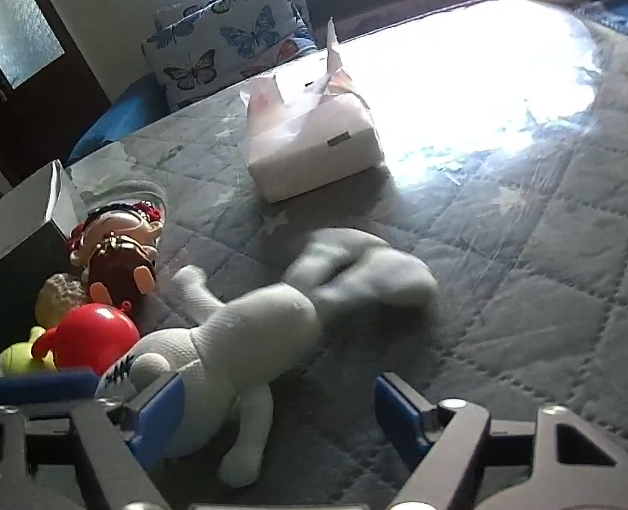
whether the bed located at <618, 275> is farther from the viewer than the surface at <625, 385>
Yes
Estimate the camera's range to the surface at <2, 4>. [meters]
1.897 meters
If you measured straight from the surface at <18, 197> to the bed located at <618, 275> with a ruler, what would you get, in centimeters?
53.6 centimeters
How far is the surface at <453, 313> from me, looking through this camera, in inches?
7.7 inches
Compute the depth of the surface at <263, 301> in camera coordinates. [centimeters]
17.8 centimeters
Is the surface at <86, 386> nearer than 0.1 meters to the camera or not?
No
